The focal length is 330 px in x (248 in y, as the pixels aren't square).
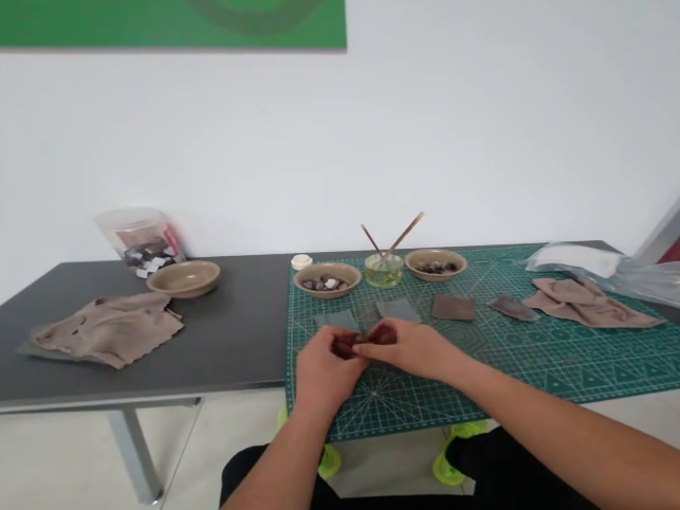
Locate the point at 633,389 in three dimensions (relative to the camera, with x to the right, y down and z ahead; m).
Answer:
(0.367, 0.223, 0.354)

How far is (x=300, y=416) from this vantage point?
0.32 metres

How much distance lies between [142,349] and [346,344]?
29.3 cm

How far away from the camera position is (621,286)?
0.49m

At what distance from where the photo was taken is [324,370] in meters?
0.35

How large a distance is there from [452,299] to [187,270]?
468 mm

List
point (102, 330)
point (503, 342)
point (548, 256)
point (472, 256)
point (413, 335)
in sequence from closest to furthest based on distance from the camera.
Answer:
point (413, 335) < point (503, 342) < point (102, 330) < point (548, 256) < point (472, 256)

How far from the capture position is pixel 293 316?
20.64 inches

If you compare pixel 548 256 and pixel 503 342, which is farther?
pixel 548 256

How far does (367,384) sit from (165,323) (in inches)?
13.27

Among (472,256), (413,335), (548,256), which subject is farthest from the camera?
(472,256)

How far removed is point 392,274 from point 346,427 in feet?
1.06

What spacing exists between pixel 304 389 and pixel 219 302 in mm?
337

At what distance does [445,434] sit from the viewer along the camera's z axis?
2.985 feet

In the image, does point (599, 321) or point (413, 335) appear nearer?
point (413, 335)

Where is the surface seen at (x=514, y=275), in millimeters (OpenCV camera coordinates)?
(334, 52, 598)

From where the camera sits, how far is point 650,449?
0.705 ft

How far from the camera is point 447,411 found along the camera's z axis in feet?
1.17

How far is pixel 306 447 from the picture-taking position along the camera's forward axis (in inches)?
11.96

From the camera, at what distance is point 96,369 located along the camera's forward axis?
509 mm

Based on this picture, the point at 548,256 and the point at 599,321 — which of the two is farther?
the point at 548,256

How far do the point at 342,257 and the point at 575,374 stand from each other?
488 mm

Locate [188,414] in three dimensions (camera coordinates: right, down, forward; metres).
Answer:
(-0.521, 0.733, 1.117)
